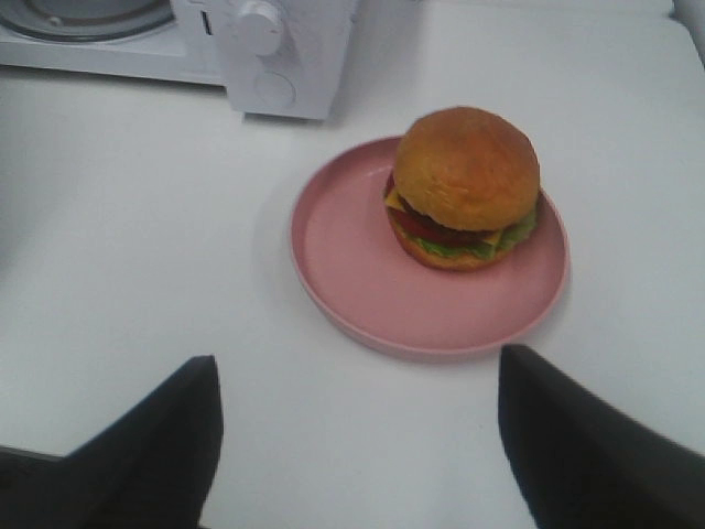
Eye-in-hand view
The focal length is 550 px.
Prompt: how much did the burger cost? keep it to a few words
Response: can't tell from the photo

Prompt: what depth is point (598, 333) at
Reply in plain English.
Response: Point (598, 333) sits about 39.9 centimetres away.

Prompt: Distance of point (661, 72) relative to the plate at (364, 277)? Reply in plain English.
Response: 40.5 centimetres

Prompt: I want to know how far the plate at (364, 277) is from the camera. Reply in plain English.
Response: It's roughly 42.3 centimetres from the lens.

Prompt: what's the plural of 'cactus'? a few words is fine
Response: cacti or cactuses

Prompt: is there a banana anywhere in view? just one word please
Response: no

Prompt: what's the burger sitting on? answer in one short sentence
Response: the burger is on a pink plate.

